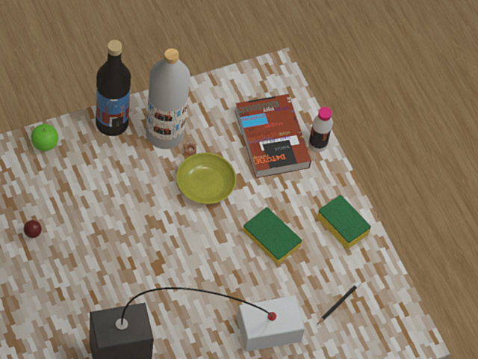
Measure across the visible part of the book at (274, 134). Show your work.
Actual size ~ 13.4 cm
Edge pixels: (245, 144), (299, 127)
Size in the image = sqrt((299 - 245)**2 + (144 - 127)**2) = 57 px
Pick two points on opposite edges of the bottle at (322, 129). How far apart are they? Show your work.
Actual size ~ 4.4 cm
Edge pixels: (311, 127), (330, 131)
Size in the image = sqrt((330 - 311)**2 + (131 - 127)**2) = 19 px
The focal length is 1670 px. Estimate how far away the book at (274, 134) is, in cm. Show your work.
Distance = focal length * actual size / size in the image = 1670 * 13.4 / 57 = 392.6 cm
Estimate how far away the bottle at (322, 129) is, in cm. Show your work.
Distance = focal length * actual size / size in the image = 1670 * 4.4 / 19 = 386.7 cm
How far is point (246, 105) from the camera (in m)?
3.86
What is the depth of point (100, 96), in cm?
370.2
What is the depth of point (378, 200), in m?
4.91
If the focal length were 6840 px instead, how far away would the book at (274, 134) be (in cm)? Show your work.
Distance = focal length * actual size / size in the image = 6840 * 13.4 / 57 = 1608.0 cm
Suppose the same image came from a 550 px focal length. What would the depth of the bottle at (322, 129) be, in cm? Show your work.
Distance = focal length * actual size / size in the image = 550 * 4.4 / 19 = 127.4 cm
